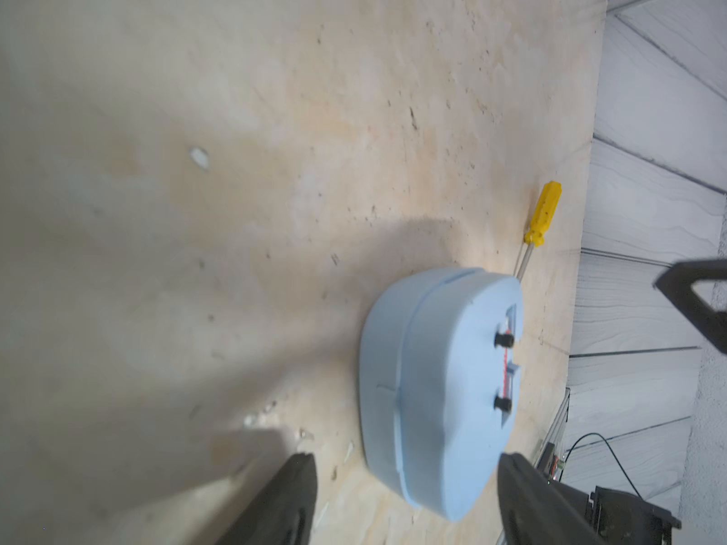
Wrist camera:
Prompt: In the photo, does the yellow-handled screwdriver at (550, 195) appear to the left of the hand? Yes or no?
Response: No

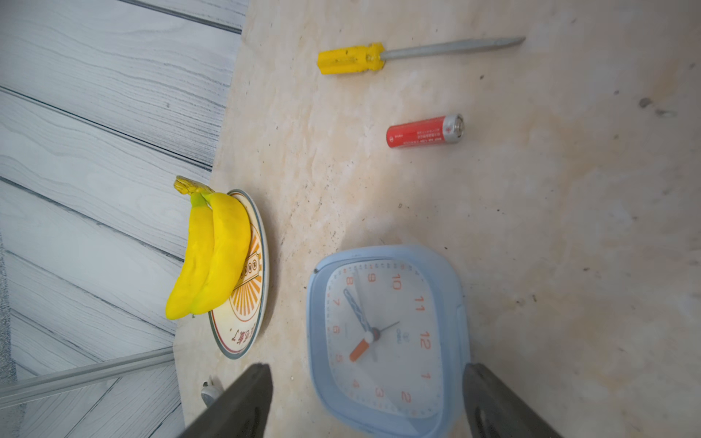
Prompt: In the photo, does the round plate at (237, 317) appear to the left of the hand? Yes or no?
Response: Yes

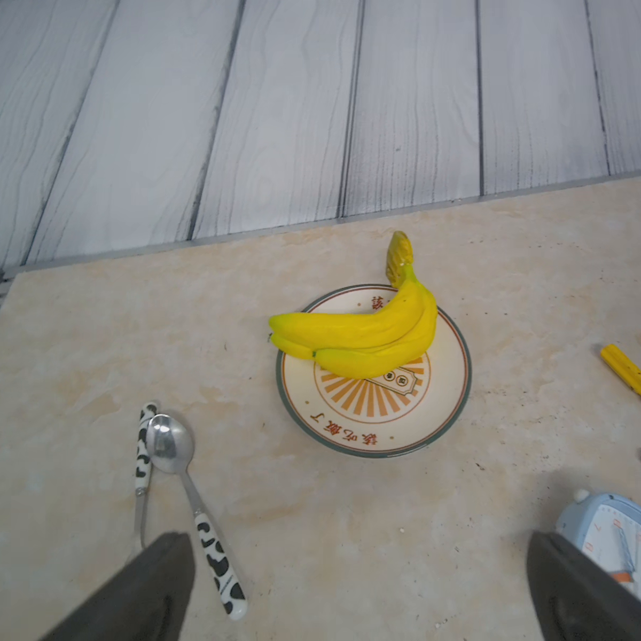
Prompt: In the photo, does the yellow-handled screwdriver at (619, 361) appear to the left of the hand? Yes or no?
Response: No

